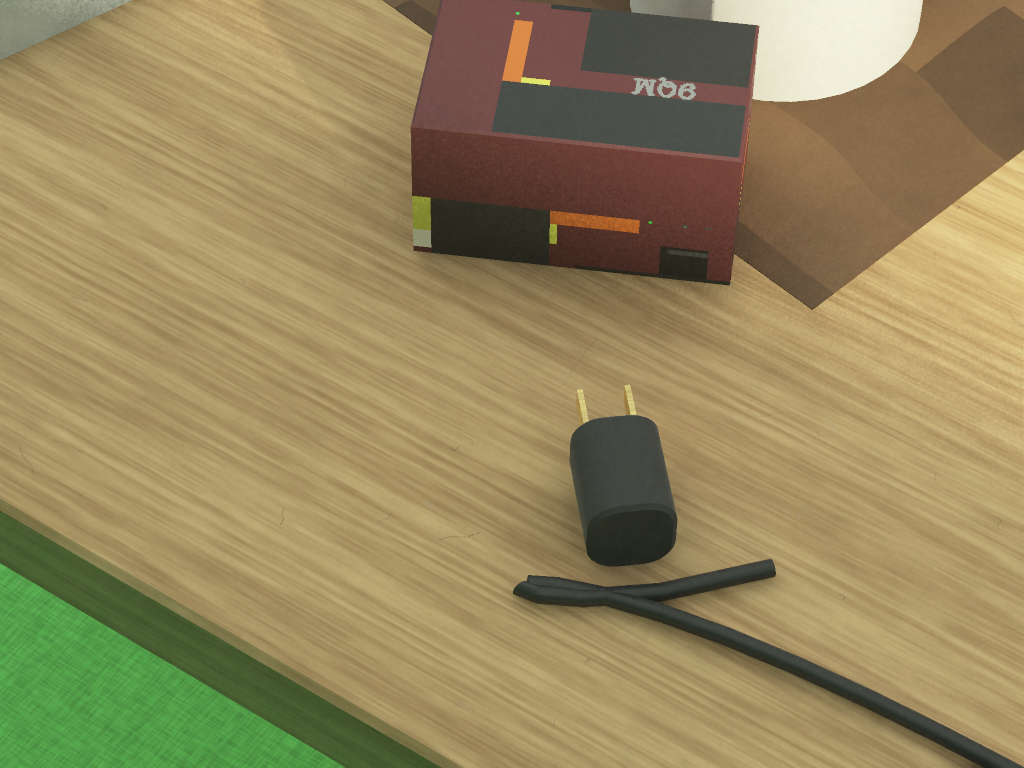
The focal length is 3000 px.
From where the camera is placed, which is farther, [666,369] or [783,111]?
[783,111]

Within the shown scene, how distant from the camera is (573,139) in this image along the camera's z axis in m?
0.803

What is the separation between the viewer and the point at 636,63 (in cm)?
82.3

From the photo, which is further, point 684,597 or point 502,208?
point 502,208

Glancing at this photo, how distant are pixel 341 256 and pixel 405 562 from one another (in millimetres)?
110

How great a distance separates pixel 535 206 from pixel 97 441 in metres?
0.135

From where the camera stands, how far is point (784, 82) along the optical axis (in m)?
0.879

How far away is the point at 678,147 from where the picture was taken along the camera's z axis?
31.54 inches

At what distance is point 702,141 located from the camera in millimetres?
803

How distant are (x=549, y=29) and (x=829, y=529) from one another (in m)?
0.162

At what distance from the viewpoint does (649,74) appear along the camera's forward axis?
0.820m

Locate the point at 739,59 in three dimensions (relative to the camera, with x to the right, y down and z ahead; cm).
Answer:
(6.3, -8.9, 82.4)

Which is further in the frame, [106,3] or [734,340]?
[106,3]

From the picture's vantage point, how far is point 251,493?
0.787m

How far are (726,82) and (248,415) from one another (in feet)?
0.520

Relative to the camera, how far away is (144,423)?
802mm

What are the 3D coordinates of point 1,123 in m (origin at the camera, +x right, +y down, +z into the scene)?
(-0.149, -0.076, 0.877)
